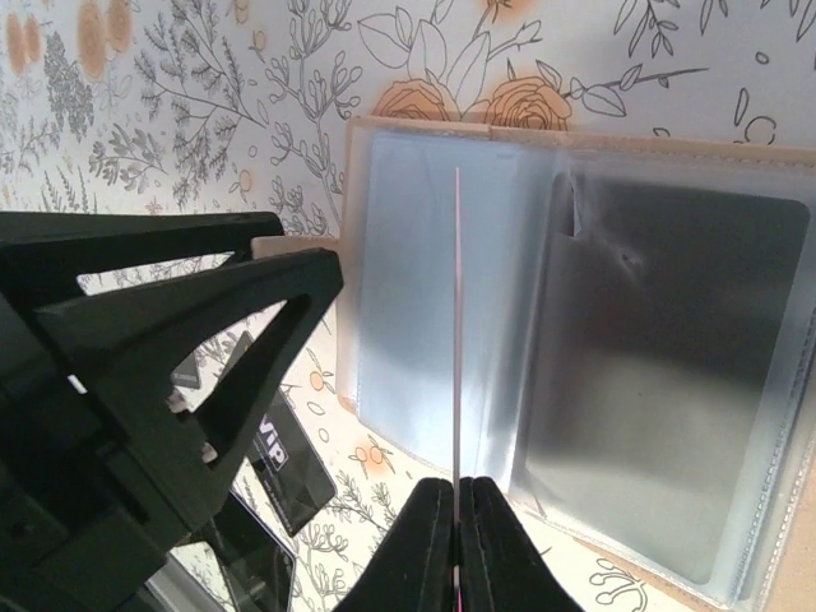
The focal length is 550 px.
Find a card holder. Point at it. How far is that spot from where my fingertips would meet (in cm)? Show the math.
Where the fingertips would meet: pixel (463, 505), depth ≈ 9.5 cm
Card holder: pixel (745, 277), depth ≈ 10.6 cm
Forward = object depth - fingertip depth = 10.6 - 9.5 = 1.1 cm
Right of the fingertips ≈ 5.5 cm
Down from the fingertips ≈ -4.0 cm
Straight-line distance = sqrt(forward^2 + right^2 + down^2) = sqrt(1.1^2 + 5.5^2 + (-4.0)^2) = 6.9 cm
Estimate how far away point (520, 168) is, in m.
0.134
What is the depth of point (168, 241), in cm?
15.1
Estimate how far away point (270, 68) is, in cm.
20.6
